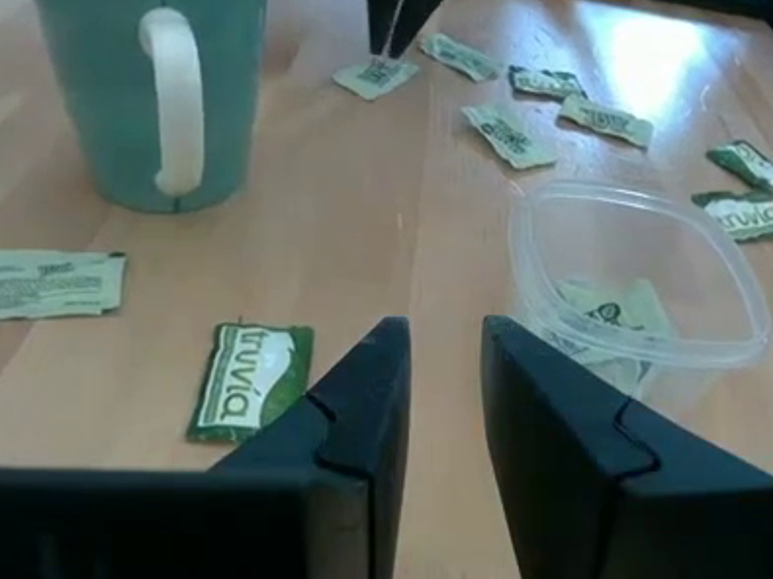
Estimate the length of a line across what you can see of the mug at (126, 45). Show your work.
True span ≈ 8.2 cm
Opposite edges: (45, 37), (260, 58)
Span in pixels = √((260 − 45)² + (58 − 37)²) = 216 px
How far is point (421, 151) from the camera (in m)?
0.363
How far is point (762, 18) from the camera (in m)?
0.636
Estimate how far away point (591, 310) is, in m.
0.276
